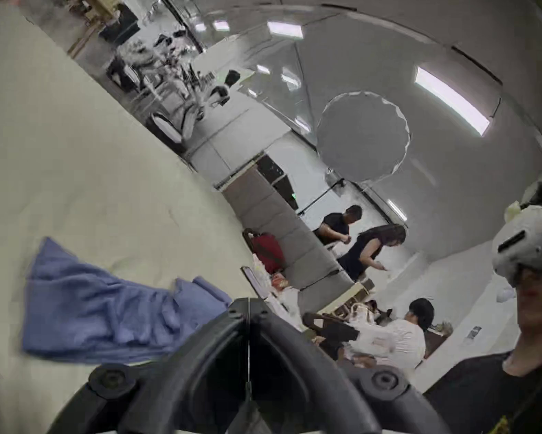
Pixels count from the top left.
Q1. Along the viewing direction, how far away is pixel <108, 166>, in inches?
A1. 14 inches

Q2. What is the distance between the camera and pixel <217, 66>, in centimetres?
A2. 447 centimetres

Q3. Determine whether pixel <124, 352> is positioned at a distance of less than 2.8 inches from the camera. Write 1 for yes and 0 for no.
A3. 0

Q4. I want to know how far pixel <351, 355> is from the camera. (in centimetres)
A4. 35 centimetres

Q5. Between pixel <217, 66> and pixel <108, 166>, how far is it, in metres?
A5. 6.08 metres

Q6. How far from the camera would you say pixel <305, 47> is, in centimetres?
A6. 491 centimetres

